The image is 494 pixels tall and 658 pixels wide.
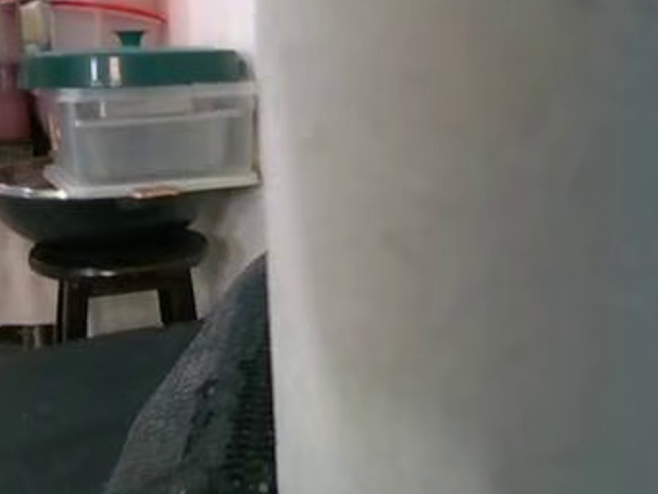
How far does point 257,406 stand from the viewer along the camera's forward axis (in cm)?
6.8

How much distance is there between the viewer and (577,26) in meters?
0.046

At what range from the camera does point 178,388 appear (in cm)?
9.1

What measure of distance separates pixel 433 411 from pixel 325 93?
0.078 ft

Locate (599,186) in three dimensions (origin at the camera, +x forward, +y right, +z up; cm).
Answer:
(4.9, 1.7, 0.4)

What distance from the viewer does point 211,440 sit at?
6.6 centimetres

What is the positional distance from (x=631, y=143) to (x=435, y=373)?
21 millimetres

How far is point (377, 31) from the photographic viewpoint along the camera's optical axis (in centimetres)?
5.1

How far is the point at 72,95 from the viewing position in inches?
41.77

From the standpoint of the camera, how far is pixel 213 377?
0.076m

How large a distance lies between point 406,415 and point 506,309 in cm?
1.1

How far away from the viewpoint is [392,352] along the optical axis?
0.187 ft

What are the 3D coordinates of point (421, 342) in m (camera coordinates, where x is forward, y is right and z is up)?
(0.056, 0.007, -0.007)

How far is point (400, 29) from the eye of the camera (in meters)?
0.050

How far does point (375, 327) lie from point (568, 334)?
1.4cm

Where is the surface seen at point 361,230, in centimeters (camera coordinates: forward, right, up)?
(5.6, 0.2, 0.1)

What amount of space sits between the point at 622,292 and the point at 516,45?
18 mm

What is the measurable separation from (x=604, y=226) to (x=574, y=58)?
11mm
